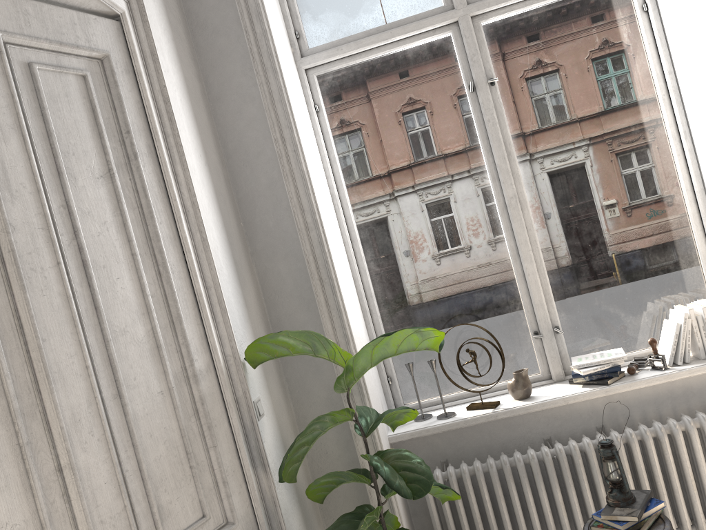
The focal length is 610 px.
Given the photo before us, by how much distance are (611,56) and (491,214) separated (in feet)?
3.18

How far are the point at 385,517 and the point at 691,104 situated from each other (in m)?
2.34

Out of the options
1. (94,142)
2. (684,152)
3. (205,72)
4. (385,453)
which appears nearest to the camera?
(94,142)

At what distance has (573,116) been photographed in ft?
10.1

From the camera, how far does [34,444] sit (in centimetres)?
156

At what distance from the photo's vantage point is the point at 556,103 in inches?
121

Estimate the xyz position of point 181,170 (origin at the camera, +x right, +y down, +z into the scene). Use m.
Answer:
(-0.61, -0.35, 2.16)

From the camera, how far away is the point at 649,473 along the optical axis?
9.20ft

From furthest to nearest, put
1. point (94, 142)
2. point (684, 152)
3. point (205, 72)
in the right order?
point (684, 152) → point (205, 72) → point (94, 142)

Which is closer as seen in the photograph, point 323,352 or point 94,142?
point 94,142

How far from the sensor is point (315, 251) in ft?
9.05

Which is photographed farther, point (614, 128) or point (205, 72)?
point (614, 128)

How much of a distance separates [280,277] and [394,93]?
1167mm

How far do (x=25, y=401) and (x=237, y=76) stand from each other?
1739 millimetres

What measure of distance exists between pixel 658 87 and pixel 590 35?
1.38 feet

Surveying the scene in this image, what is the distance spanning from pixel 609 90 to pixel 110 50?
91.5 inches

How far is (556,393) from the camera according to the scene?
2.92 metres

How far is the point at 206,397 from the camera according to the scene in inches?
80.3

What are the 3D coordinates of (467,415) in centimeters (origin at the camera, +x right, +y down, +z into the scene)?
(55, 70, 296)

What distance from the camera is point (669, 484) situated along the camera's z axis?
2.75 metres

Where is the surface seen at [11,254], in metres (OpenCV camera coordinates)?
(-0.89, -0.04, 1.59)

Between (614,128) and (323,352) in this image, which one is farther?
(614,128)

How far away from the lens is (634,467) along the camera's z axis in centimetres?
277
